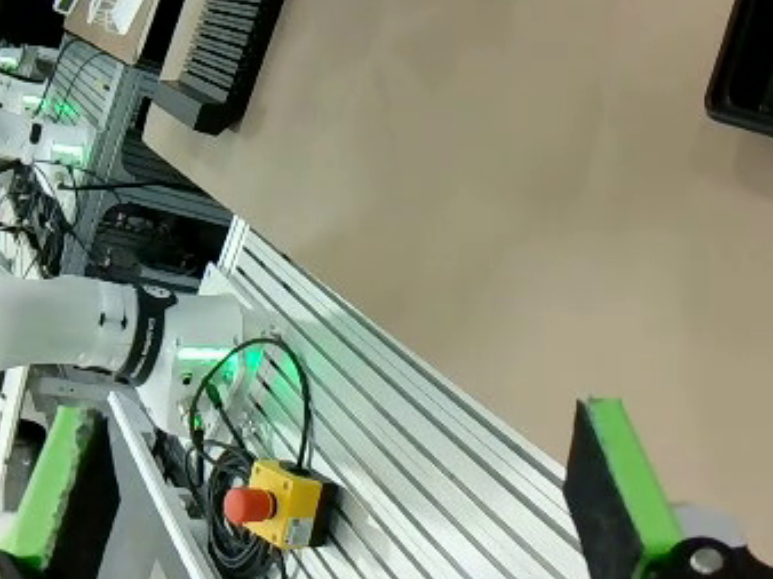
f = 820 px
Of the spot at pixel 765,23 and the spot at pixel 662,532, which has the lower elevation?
spot at pixel 765,23
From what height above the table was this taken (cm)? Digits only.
33.7
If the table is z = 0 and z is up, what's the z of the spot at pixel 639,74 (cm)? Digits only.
0.0
